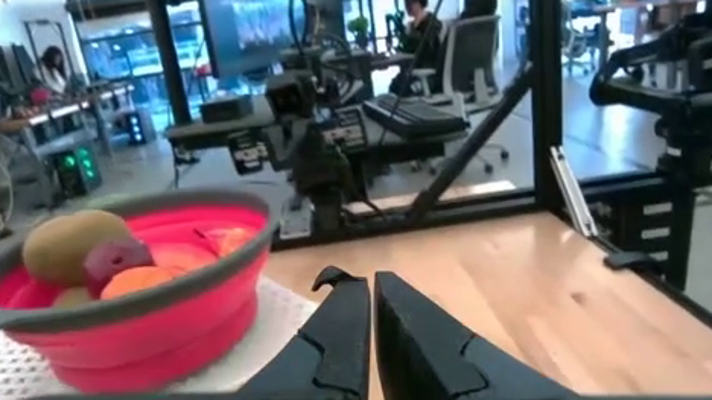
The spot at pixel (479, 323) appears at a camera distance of 55.9 cm.
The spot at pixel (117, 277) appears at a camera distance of 26.3 cm.
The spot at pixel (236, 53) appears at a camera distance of 120.8 cm.
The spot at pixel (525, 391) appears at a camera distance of 6.0 cm.
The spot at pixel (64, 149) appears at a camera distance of 460.2 cm.
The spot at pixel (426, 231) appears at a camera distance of 81.2 cm.
